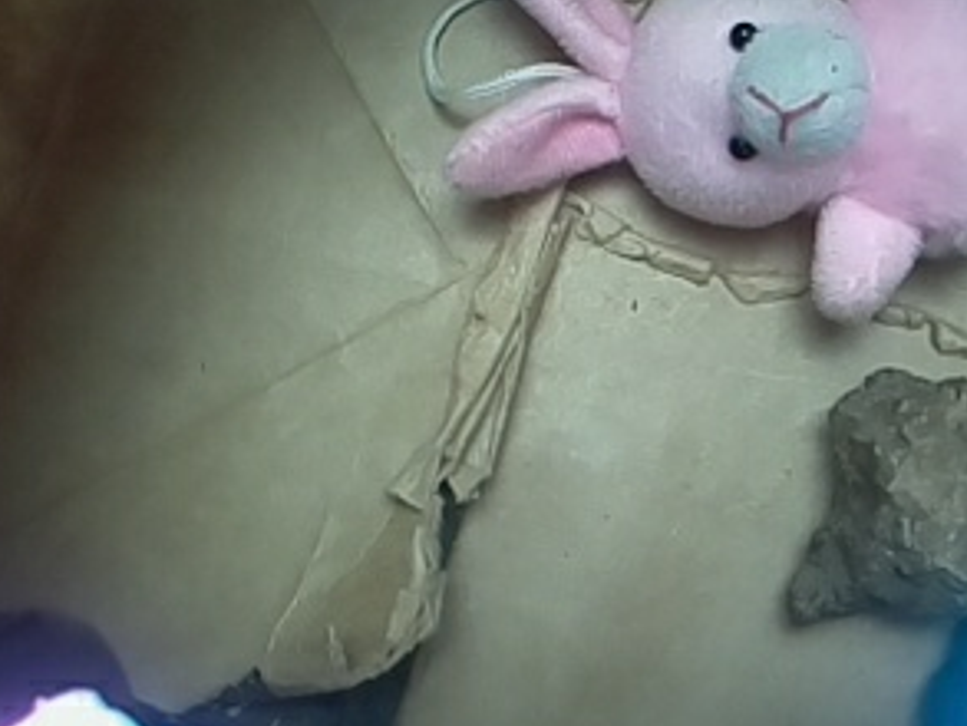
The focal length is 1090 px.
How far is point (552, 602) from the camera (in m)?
0.170
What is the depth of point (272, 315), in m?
0.178
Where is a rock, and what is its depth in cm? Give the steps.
Pixel: (922, 539)
Edges: (901, 370), (908, 614)
Apparent size = √((908 − 901)² + (614 − 370)²) = 244 px
True size ≈ 3.4 cm
Distance from the camera = focal length × true size ÷ apparent size = 1090 × 3.4 ÷ 244 = 15.2 cm
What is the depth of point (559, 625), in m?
0.170
